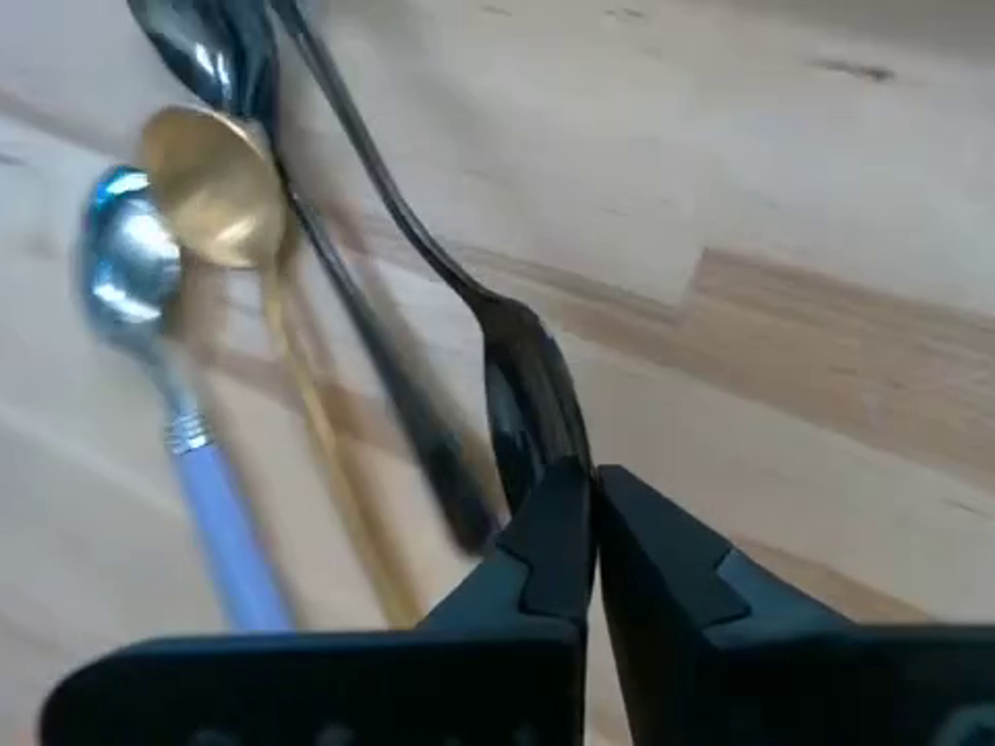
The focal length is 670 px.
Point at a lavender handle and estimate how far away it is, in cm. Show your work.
Position in the image: (241, 568)
Edge pixels: (206, 553), (256, 533)
Size in pixels = √((256 − 206)² + (553 − 533)²) = 54 px
Physical size ≈ 1.4 cm
Distance = focal length × physical size ÷ size in pixels = 670 × 1.4 ÷ 54 = 17.4 cm
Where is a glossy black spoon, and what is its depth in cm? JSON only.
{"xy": [517, 392], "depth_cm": 13.6}
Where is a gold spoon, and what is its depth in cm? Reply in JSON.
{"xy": [218, 195], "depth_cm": 15.8}
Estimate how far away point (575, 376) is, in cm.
14.5
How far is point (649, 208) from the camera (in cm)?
13.7
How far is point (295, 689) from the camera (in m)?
0.034
